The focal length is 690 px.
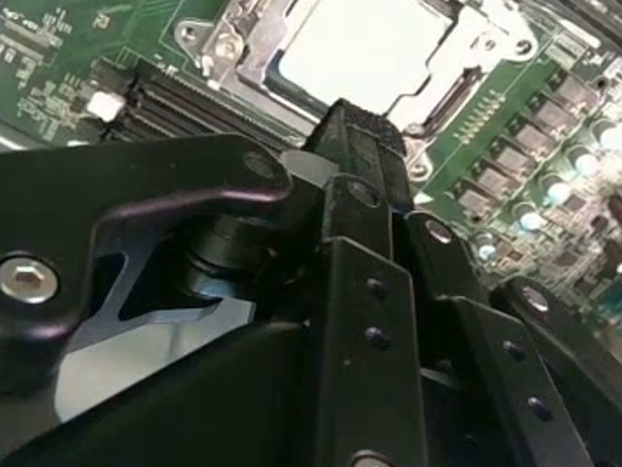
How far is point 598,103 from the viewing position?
23.9 centimetres

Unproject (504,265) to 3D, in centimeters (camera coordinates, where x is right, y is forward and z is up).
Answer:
(7.8, 28.0, -1.3)

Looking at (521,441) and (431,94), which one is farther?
(431,94)

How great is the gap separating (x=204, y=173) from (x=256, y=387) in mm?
38

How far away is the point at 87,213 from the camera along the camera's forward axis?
0.281 ft

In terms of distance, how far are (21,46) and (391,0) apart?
4.78 inches

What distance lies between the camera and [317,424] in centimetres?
7.1

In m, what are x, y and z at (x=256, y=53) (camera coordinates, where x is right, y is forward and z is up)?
(-0.017, 0.218, 0.058)

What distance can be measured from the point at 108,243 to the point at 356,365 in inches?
1.39

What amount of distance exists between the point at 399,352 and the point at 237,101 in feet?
0.53

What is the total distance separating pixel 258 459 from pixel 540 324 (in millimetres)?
62

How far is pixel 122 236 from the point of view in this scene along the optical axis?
0.09 m

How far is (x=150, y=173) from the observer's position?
0.323ft

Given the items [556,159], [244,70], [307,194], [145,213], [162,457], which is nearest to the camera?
[162,457]

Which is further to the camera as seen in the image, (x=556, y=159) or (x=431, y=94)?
(x=556, y=159)

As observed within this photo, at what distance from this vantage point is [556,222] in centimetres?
26.8

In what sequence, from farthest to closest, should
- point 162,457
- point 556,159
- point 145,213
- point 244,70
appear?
point 556,159 > point 244,70 > point 145,213 > point 162,457

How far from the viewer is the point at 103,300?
96 millimetres

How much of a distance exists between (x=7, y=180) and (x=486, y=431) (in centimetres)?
6.6

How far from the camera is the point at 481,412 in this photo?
8.9 cm

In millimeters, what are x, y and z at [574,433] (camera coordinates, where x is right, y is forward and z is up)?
(32, 87, -25)

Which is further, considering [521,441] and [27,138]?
[27,138]

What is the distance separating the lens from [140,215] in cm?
9.3
